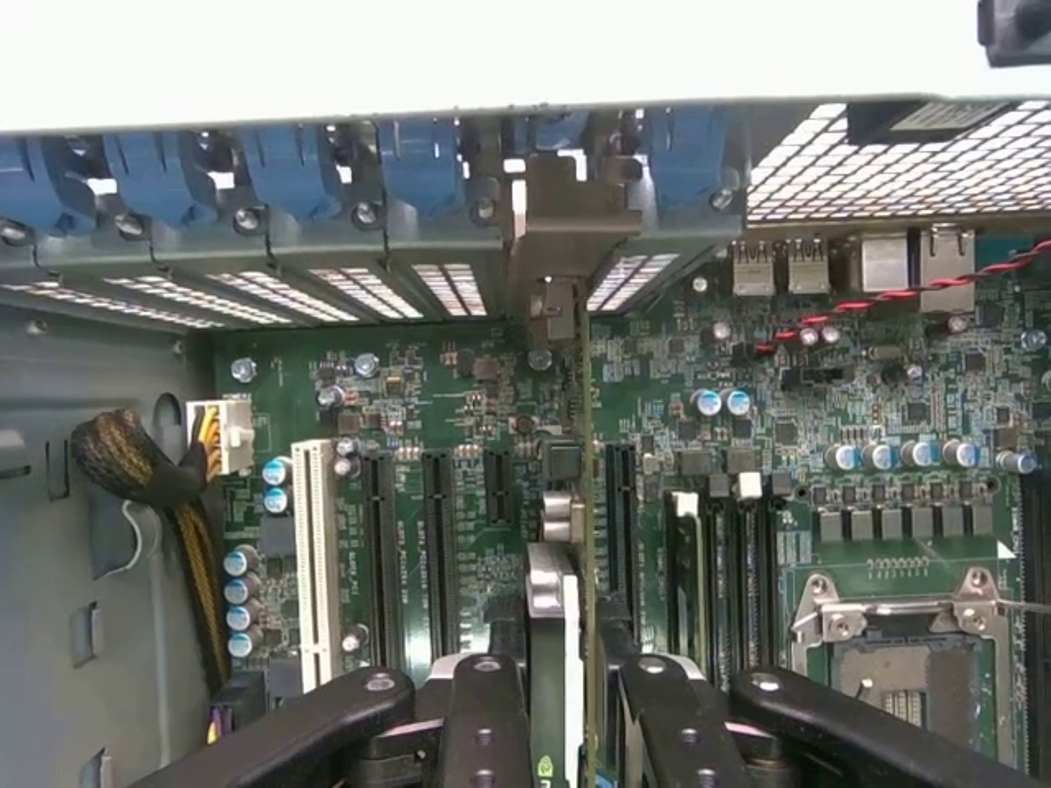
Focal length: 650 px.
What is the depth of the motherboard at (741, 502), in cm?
22.3
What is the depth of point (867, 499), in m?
0.220
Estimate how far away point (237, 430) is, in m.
0.203
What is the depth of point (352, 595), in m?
0.219
